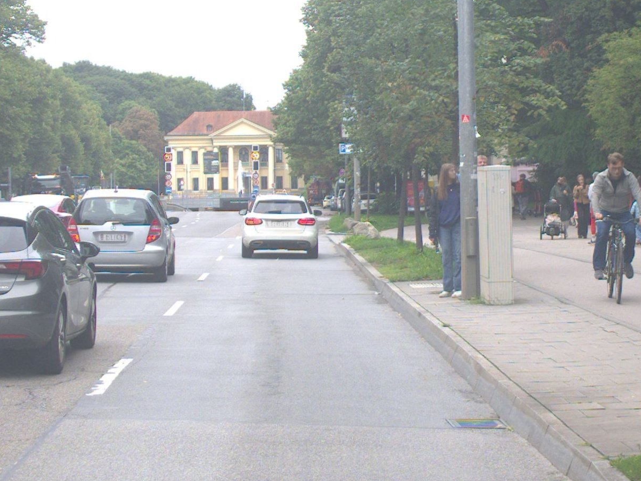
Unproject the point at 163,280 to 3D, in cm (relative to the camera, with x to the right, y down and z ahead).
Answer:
(-253, 64, 2931)

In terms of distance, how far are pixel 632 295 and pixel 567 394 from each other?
896 cm

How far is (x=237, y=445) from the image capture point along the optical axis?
10.9 metres

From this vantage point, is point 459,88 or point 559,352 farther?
point 459,88

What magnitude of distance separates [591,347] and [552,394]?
11.5 ft

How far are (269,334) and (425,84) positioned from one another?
977cm

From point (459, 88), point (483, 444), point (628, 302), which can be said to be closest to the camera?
point (483, 444)

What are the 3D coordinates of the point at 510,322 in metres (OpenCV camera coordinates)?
(1.94, 0.83, 18.57)

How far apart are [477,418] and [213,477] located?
3431mm

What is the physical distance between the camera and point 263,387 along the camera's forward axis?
554 inches

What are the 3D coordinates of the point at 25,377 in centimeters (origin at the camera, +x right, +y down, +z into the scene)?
(-237, 109, 1456)

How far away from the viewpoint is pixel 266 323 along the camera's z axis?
20.5 metres

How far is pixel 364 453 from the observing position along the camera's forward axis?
430 inches

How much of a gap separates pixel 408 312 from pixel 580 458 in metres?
12.5

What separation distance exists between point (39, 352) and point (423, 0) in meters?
15.7

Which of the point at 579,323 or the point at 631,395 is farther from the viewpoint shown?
the point at 579,323

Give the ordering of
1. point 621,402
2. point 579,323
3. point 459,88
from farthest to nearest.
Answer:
1. point 459,88
2. point 579,323
3. point 621,402

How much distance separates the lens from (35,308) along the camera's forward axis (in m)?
14.0

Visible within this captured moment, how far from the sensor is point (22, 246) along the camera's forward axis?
14.1 meters

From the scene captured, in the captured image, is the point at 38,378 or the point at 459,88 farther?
the point at 459,88

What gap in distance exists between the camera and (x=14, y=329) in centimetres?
1399

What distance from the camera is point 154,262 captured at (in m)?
29.9

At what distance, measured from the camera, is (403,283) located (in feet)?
88.9
